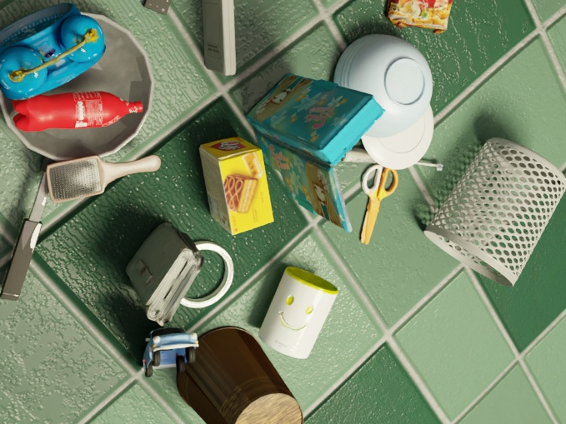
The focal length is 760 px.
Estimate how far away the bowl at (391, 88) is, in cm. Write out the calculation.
Edges: (381, 33), (381, 137)
Actual size across the line of sight ≈ 14.7 cm
Apparent size = 137 - 33 = 104 px
Distance = focal length · actual size / apparent size = 760 · 14.7 / 104 = 107.4 cm
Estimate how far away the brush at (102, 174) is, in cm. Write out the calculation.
Edges: (45, 185), (161, 163)
Actual size across the line of sight ≈ 14.1 cm
Apparent size = √((161 - 45)² + (185 - 163)²) = 118 px
Distance = focal length · actual size / apparent size = 760 · 14.1 / 118 = 90.8 cm
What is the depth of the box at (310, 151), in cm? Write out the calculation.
Edges: (332, 82), (299, 205)
Actual size across the line of sight ≈ 16.0 cm
Apparent size = √((332 - 299)² + (205 - 82)²) = 127 px
Distance = focal length · actual size / apparent size = 760 · 16.0 / 127 = 95.7 cm
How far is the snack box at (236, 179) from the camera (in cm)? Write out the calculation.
Edges: (228, 138), (244, 232)
Actual size across the line of sight ≈ 12.6 cm
Apparent size = √((244 - 228)² + (232 - 138)²) = 95 px
Distance = focal length · actual size / apparent size = 760 · 12.6 / 95 = 100.8 cm
